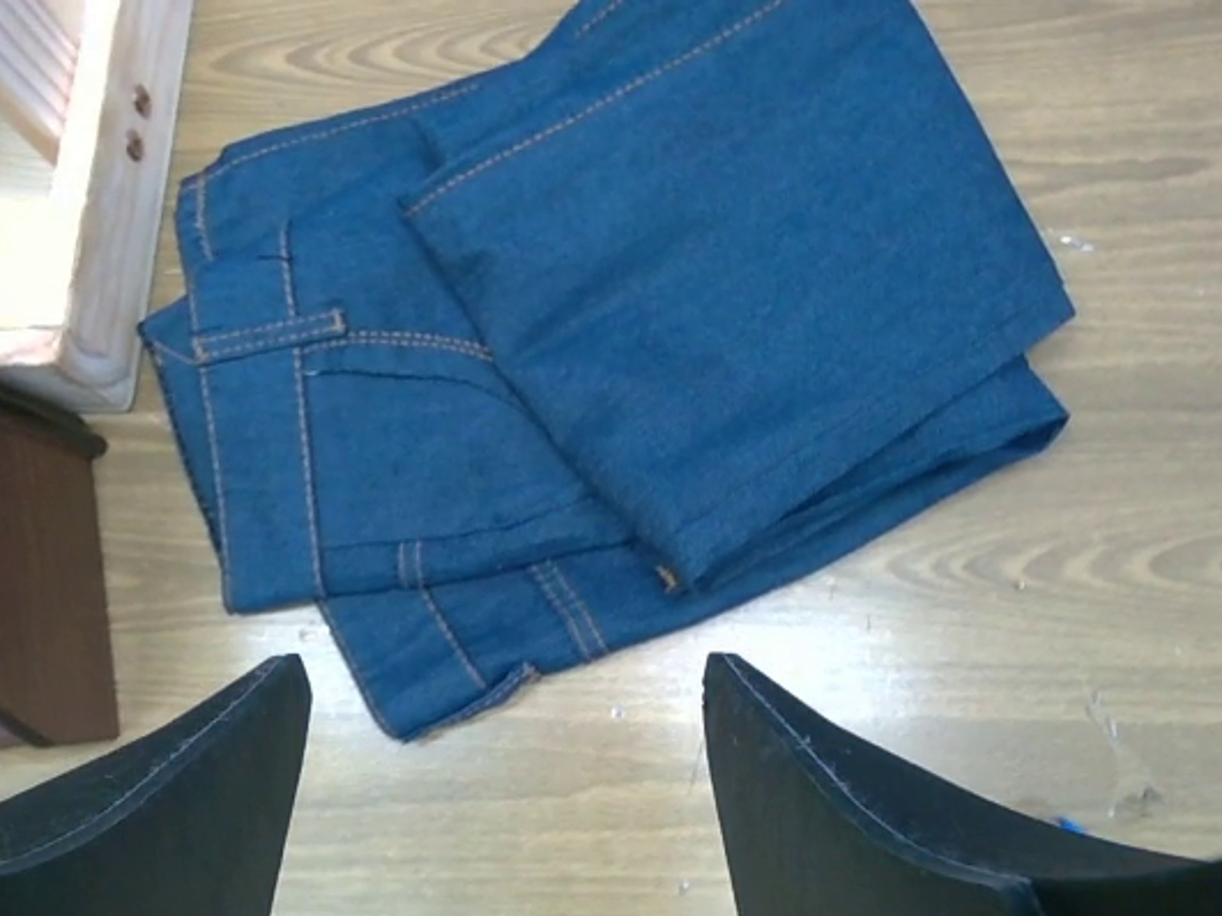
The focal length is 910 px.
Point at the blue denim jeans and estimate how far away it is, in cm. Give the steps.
Position in the image: (560, 350)
Edge pixels: (196, 495), (997, 162)
Apparent size = √((997 − 196)² + (495 − 162)²) = 867 px
Physical size ≈ 33.8 cm
Depth = focal length × physical size ÷ apparent size = 910 × 33.8 ÷ 867 = 35.5 cm
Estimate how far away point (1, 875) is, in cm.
6.6
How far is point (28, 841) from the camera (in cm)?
7.7
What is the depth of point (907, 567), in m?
0.344
